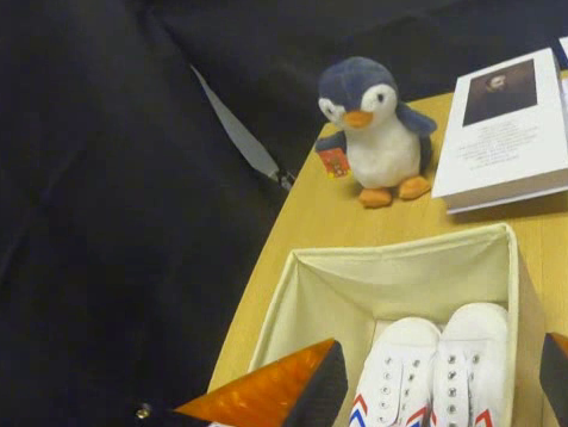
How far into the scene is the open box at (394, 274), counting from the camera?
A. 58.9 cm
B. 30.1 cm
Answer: B.
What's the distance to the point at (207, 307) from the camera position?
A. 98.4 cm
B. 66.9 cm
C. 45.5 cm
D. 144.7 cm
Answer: A.
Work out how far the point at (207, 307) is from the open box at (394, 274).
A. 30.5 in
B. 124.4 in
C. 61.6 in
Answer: A.
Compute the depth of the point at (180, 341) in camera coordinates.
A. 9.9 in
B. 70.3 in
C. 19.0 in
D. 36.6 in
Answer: D.
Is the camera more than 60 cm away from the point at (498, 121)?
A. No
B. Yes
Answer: A.
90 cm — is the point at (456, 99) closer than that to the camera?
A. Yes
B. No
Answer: A.
